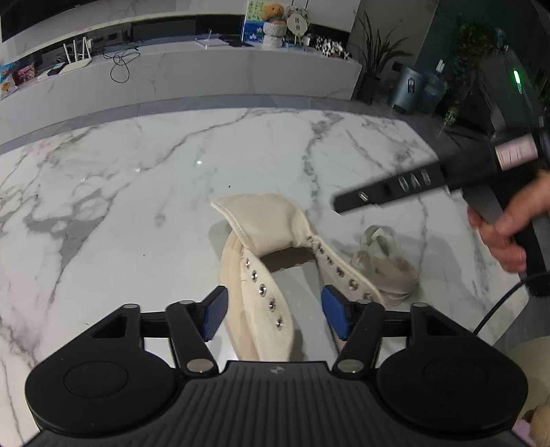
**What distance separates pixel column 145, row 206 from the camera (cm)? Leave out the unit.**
30.6

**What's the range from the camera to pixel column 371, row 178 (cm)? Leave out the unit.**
42.5

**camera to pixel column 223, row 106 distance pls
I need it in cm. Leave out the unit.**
129.3

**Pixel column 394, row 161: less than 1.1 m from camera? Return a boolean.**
true

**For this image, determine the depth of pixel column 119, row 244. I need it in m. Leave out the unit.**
0.266

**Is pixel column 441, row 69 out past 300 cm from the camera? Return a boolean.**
false

